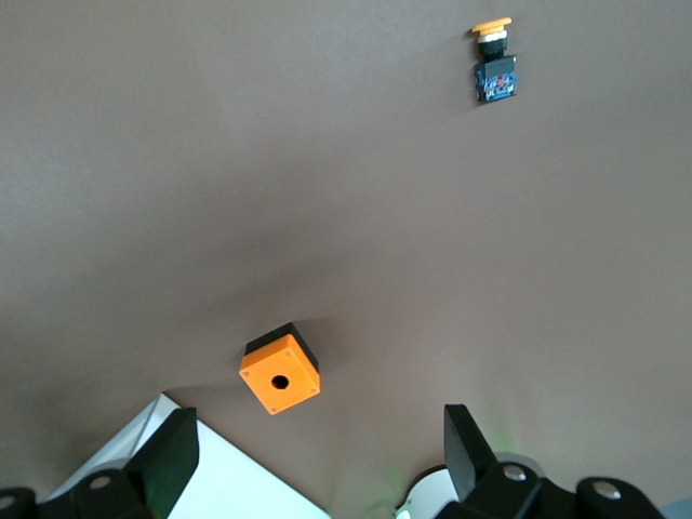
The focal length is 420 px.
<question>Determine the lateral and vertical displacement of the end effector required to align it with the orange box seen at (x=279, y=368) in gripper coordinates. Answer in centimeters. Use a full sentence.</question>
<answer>To line the gripper up with the orange box seen at (x=279, y=368) in its own frame, it should move 7.0cm left and 10.9cm down.</answer>
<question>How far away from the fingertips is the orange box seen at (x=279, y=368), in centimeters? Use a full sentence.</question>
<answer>From the end effector fingertips to the orange box seen at (x=279, y=368) it is 35.8cm.</answer>
